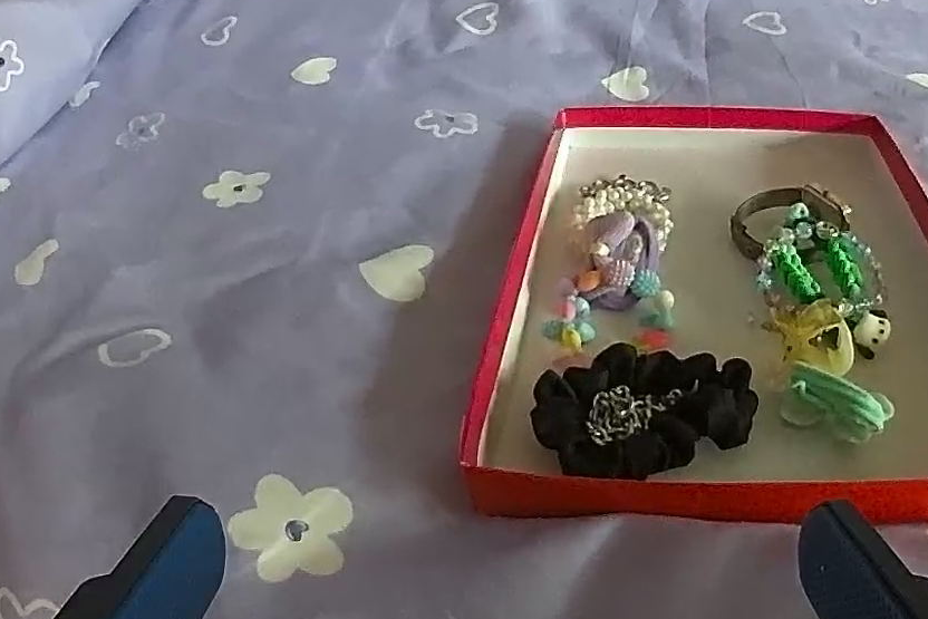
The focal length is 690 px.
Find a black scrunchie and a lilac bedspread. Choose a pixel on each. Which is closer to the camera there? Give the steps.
Black scrunchie: at (627, 417), depth ≈ 24.4 cm
Lilac bedspread: at (118, 49), depth ≈ 56.7 cm
Comparison: 24.4 < 56.7
Closer: black scrunchie
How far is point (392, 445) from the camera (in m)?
0.253
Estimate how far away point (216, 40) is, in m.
0.553
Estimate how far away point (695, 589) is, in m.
0.183
